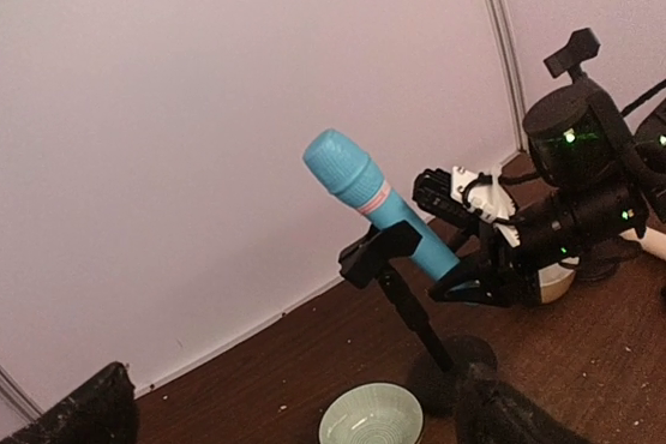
* **tool tip to the smooth blue microphone:** 9.1 in
